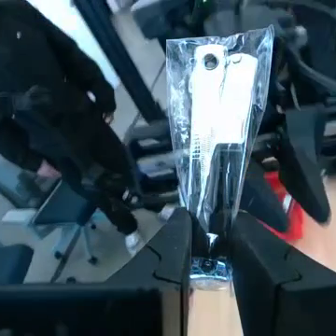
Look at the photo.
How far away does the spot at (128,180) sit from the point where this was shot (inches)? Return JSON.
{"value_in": 35.8}
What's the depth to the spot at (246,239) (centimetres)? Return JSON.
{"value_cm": 7.9}
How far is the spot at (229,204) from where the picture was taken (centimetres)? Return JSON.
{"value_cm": 9.6}
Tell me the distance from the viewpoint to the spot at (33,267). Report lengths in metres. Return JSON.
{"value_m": 2.229}
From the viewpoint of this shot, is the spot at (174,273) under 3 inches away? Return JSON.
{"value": true}
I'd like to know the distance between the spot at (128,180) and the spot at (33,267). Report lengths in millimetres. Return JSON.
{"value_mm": 1714}
